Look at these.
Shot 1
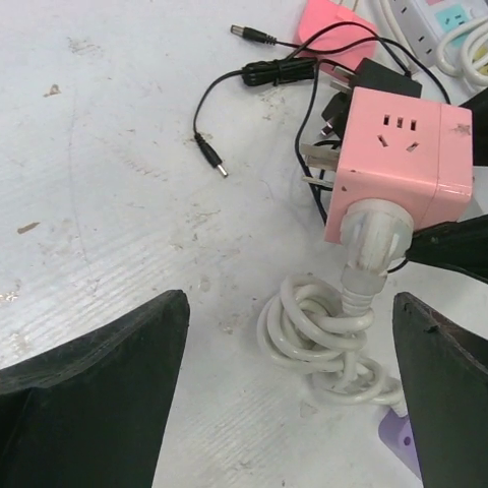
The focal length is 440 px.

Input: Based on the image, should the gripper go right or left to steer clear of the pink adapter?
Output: left
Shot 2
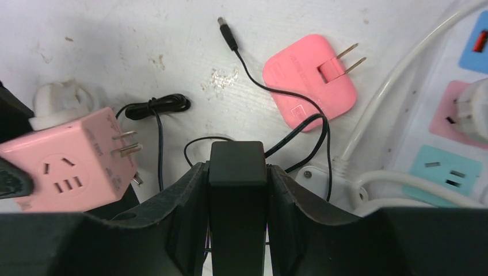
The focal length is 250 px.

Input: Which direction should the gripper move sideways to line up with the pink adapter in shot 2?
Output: left
